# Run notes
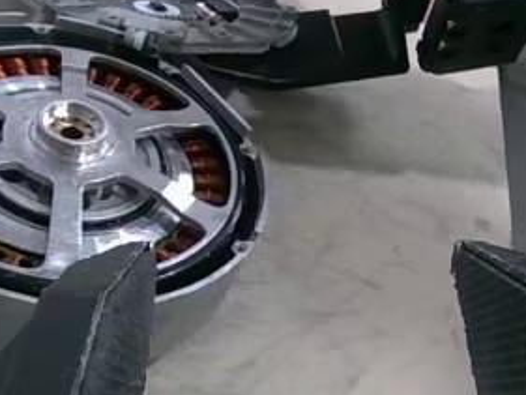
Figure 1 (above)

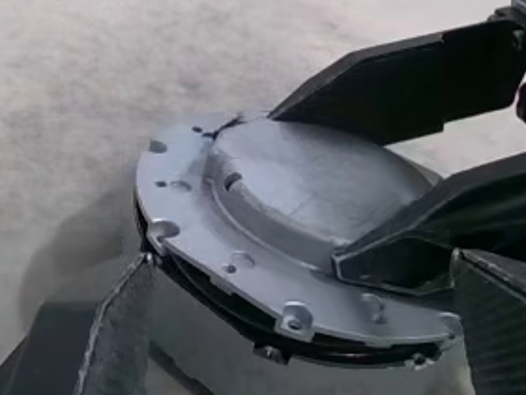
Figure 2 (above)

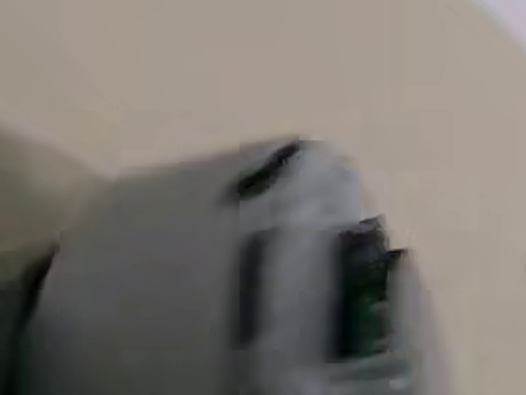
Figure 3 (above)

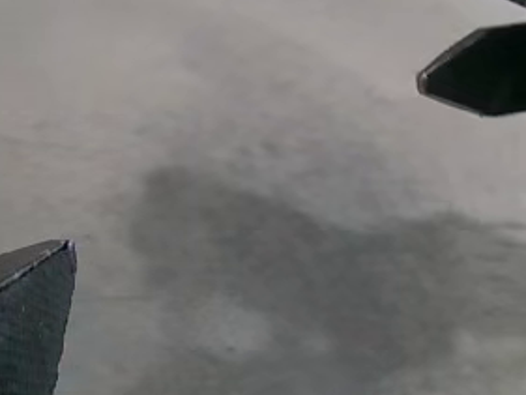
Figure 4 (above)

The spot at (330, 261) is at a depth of 29.3 centimeters.
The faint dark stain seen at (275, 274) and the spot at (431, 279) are 6.8 centimeters apart.
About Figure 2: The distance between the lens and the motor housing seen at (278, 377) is 14.6 centimeters.
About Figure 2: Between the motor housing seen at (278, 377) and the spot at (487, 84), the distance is 9.8 centimeters.
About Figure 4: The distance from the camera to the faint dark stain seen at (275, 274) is 27.8 centimeters.
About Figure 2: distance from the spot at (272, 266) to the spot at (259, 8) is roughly 19.9 centimeters
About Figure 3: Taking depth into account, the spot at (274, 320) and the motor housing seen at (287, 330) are 0.2 centimeters apart.
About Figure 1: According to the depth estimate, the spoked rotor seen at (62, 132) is 15.6 centimeters from the camera.
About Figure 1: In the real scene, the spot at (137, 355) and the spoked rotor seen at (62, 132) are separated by 6.6 centimeters, point to point.
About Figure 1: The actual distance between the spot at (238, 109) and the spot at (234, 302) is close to 7.6 centimeters.
